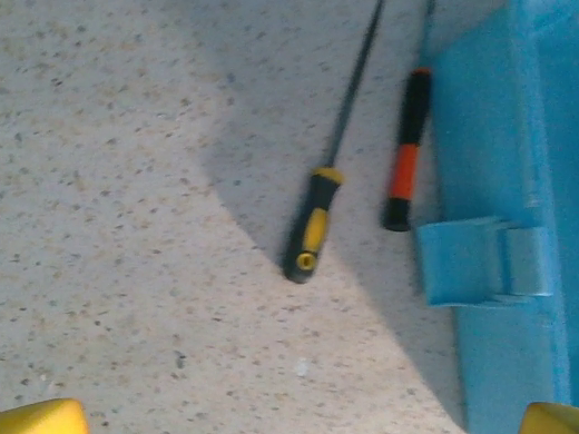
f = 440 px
Prompt: Where would you grab the red screwdriver @ <406, 156>, its right or left side, to pull it out toward the nearest side edge of the image?
Response: right

Prompt: If you average the pixel positions of the yellow screwdriver @ <312, 228> and the red screwdriver @ <406, 156>, is the result to the right or left of the yellow screwdriver @ <312, 228>?
Response: right

Prompt: Where, right or left, would the case @ <561, 167> be in a left-right mirrored copy of the picture?
Response: left

